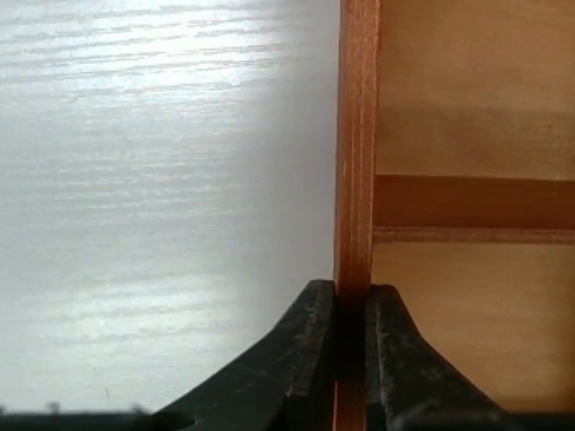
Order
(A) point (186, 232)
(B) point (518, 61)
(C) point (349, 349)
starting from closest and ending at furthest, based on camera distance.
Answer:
(C) point (349, 349) → (B) point (518, 61) → (A) point (186, 232)

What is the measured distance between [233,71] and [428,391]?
0.110 metres

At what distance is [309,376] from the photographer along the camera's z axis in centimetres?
9.1

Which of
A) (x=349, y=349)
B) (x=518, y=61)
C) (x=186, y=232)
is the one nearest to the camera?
(x=349, y=349)

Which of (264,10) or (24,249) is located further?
(24,249)

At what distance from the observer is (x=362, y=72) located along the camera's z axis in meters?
0.118

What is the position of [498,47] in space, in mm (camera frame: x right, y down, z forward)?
(53, -43, 161)

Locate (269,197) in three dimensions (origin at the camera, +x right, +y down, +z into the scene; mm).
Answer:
(-5, -5, 178)

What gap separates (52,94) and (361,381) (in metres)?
0.106

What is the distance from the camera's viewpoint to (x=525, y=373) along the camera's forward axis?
188mm

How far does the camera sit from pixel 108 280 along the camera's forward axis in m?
0.188

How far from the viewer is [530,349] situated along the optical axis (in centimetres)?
18.5

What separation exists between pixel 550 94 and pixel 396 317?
85 millimetres

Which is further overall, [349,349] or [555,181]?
[555,181]

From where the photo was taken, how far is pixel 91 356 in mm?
196

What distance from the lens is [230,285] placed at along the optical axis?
0.613 ft

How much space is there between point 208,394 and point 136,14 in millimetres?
111

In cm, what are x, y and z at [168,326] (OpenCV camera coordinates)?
(-3.3, 3.1, 19.2)

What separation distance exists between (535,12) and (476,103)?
0.087 feet

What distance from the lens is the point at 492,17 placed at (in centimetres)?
15.9

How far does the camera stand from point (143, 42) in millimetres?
168

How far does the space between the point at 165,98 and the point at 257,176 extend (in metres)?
0.030
